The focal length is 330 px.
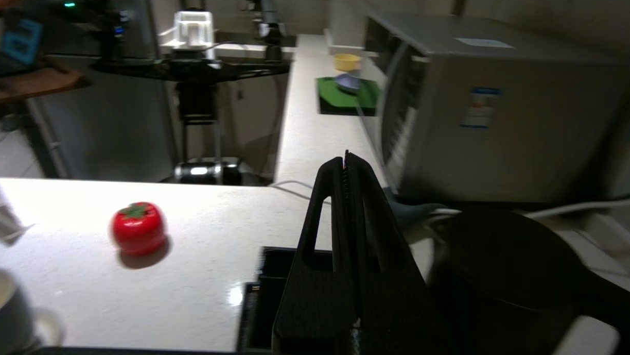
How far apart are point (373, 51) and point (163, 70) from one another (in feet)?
2.71

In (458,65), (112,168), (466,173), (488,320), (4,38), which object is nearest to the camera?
(488,320)

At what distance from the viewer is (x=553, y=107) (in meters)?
0.54

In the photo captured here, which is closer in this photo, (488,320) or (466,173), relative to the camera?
(488,320)

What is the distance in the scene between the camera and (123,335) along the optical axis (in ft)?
1.28

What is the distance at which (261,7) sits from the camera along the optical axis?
138.3cm

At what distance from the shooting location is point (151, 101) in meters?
1.59

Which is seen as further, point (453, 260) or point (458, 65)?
point (458, 65)

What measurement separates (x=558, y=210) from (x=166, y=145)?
1.69 metres

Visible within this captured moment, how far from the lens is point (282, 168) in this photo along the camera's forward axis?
71.7 cm

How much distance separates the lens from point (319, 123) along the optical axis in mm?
922

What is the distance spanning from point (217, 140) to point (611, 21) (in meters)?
1.24

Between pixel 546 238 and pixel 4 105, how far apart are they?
1729 millimetres

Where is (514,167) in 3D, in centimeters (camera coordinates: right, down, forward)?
(36.2, -1.9, 59.3)

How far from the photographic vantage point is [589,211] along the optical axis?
596 mm

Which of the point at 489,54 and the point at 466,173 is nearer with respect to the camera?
the point at 489,54

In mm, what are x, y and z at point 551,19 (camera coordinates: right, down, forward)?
(585, -390, 805)

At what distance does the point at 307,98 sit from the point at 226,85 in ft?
2.19

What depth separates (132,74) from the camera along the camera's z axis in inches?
50.62

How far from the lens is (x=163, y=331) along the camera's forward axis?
0.40m

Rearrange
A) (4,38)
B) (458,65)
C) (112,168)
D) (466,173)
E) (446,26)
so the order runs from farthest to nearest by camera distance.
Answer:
(112,168), (4,38), (446,26), (466,173), (458,65)

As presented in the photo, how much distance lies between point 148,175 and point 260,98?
2.616 ft

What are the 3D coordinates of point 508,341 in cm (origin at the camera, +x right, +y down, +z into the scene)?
(15.7, 13.3, 26.3)
